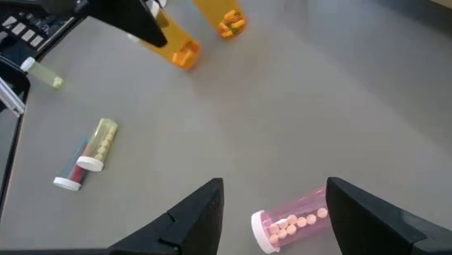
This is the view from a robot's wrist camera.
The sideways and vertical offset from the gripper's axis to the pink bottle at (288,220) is 9 mm right and 47 mm down.
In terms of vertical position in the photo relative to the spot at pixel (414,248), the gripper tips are further up.
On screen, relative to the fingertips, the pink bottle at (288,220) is lower.
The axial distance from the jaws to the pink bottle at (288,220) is 48 mm.
